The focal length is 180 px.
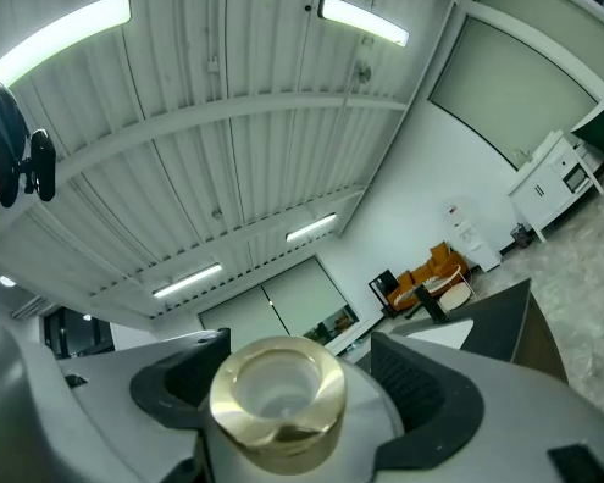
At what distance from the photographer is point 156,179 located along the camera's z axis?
5.153 feet

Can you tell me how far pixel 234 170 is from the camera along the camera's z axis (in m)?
2.06

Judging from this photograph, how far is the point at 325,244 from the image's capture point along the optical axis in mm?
5538

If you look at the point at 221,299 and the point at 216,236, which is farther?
the point at 221,299

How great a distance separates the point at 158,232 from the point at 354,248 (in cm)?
482.6

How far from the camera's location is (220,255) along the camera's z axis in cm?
331.0

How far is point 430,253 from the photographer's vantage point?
3362 millimetres

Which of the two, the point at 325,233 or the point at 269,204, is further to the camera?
the point at 325,233

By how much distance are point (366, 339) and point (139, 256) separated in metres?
4.88

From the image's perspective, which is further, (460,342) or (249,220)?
(249,220)

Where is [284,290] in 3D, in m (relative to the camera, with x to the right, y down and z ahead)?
(-0.453, 1.319, 4.789)

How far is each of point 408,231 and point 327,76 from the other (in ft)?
10.75

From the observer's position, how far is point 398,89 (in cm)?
224.5

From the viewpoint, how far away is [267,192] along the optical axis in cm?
272.2

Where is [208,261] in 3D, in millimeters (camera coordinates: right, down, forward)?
(-1780, 381, 3250)

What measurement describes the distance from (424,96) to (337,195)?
8.038 ft

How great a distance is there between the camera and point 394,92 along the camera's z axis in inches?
88.96

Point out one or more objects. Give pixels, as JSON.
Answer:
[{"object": "gold cap", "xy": [276, 400]}]
